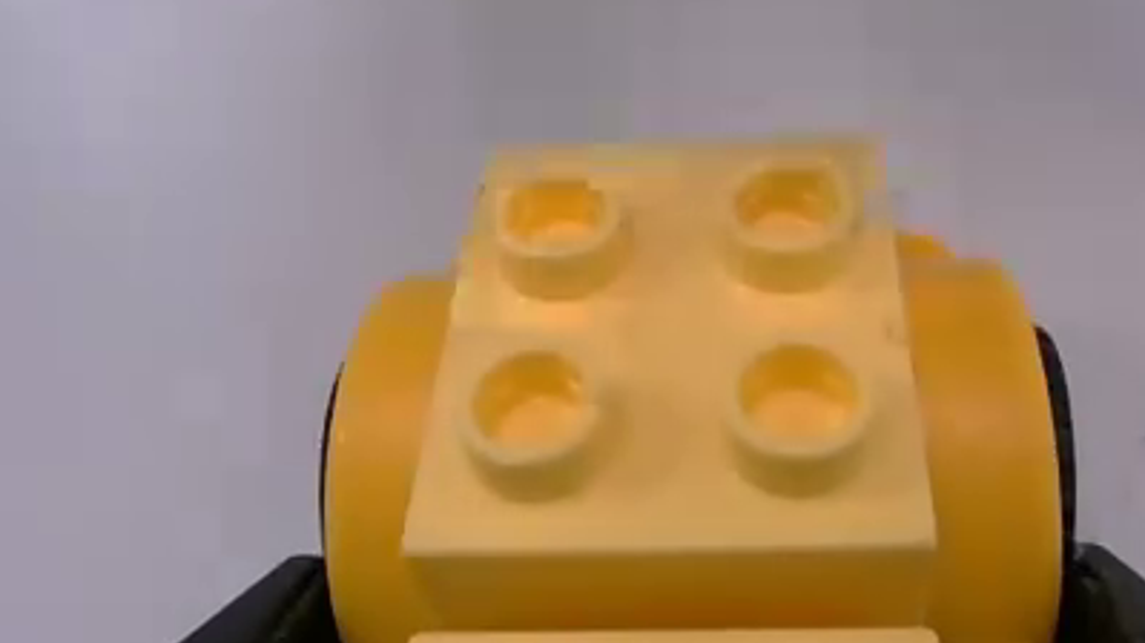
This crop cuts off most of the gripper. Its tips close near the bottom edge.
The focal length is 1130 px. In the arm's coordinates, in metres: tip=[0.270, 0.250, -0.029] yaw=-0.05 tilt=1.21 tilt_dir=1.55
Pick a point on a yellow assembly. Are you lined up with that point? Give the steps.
Yellow assembly: at (675, 492)
Going straight down, the gripper lands at: (692, 615)
Offset right in the image ≈ 0.001 m
Offset up in the image ≈ -0.002 m
Image right, in the arm's axes = (cos(yaw), sin(yaw)) = (cos(-0.05), sin(-0.05)) = (0.999, -0.050)
Image up, in the arm's axes = (-sin(yaw), cos(yaw)) = (0.050, 0.999)
Move = offset right · image right + offset up · image up = 0.001 · (0.999, -0.050) + (-0.002) · (0.050, 0.999) = (0.001, -0.002) m
New position = tip + move = (0.270, 0.250) + (0.001, -0.002) = (0.271, 0.248) m
Distance to move = √(0.001² + (-0.002)²) = 0.002 m
Lined up (within 0.02 m)? 0.002 < 0.02, so yes
